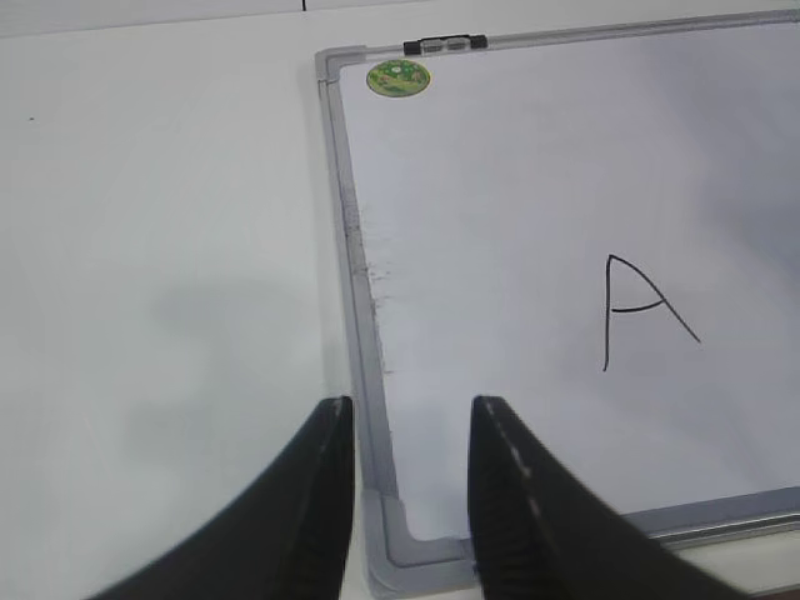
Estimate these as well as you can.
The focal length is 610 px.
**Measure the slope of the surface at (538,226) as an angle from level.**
approx. 1 degree

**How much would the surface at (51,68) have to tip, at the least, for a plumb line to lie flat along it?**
approx. 90 degrees

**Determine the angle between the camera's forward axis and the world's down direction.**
approx. 37 degrees

